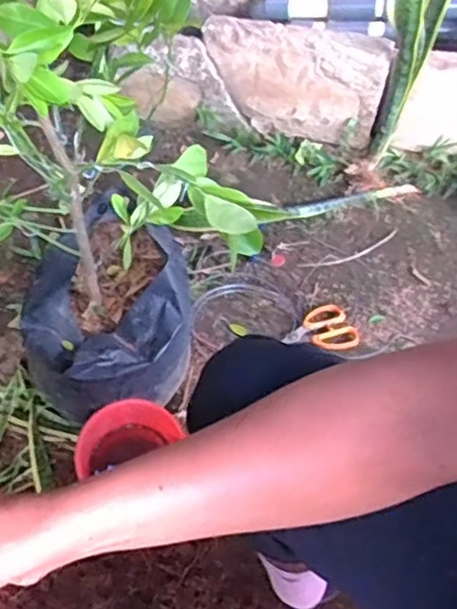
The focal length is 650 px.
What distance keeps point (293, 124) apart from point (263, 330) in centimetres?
48.3

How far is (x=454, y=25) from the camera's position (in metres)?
1.270

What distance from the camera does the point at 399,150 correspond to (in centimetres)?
133.6

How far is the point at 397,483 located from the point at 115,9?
34.5 centimetres

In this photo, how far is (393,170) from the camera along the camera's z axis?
4.345 feet

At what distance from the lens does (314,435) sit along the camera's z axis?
0.403m

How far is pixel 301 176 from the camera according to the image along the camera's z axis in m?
1.356

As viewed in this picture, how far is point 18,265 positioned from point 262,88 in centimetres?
60.2

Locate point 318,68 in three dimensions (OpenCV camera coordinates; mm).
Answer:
(174, -461, 1239)

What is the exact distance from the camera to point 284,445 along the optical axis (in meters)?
0.402

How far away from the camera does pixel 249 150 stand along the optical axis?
1.385m

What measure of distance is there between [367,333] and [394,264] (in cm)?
17.7

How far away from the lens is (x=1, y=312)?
43.48 inches

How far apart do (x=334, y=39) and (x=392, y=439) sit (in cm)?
99.9

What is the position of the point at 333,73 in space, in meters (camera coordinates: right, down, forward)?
(0.202, -0.450, 1.239)

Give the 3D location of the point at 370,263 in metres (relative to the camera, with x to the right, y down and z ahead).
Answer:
(0.264, -0.080, 1.231)

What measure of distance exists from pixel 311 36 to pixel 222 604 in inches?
38.58

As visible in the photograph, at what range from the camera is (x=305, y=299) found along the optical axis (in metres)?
1.173
